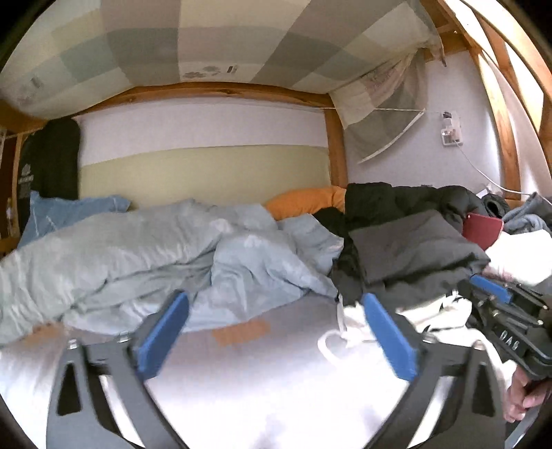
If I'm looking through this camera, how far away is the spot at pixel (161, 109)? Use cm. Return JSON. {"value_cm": 83.8}
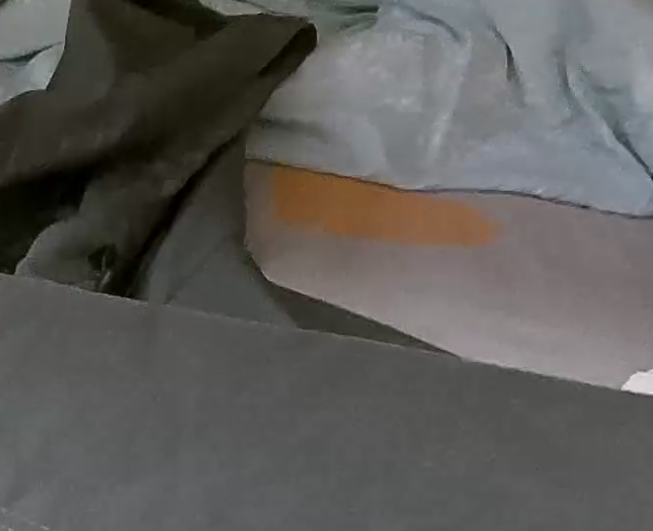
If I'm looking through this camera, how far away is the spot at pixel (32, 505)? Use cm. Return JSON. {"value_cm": 12.8}
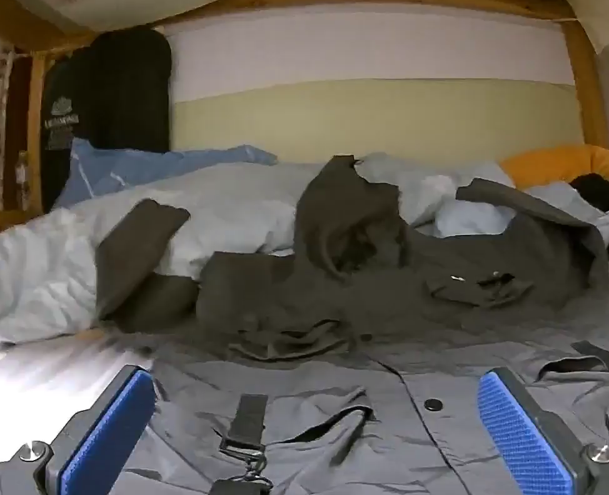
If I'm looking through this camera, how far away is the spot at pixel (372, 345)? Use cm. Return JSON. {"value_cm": 43.8}
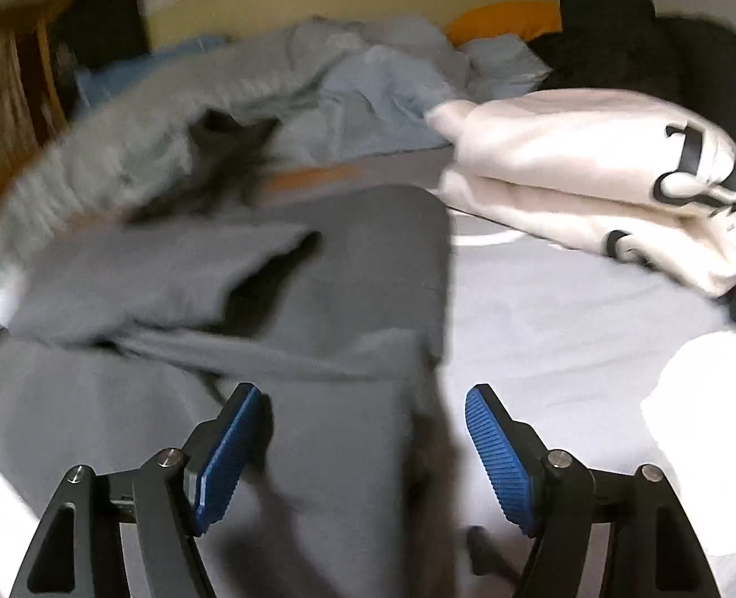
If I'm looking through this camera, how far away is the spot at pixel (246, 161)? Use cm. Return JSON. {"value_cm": 43.9}
